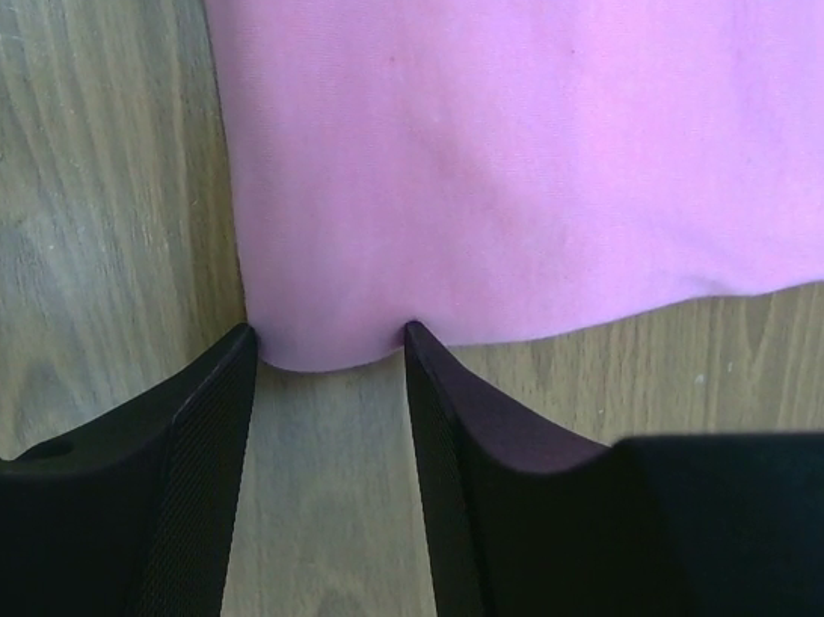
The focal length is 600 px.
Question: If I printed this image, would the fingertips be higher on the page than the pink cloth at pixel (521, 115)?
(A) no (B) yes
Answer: (A) no

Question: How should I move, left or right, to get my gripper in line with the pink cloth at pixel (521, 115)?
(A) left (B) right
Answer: (B) right

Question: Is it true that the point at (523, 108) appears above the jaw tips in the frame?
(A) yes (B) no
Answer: (A) yes

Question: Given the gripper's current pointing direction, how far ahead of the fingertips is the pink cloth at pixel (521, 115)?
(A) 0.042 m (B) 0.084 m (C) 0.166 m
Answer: (A) 0.042 m

